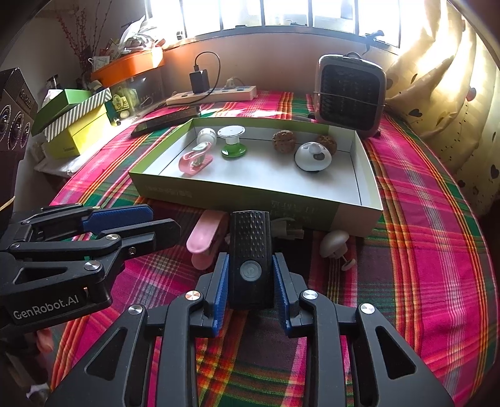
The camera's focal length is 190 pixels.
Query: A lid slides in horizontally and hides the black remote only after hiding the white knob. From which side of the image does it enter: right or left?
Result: right
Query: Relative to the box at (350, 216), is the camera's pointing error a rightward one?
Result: no
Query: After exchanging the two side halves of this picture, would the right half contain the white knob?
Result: no
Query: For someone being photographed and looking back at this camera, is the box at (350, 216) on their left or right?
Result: left
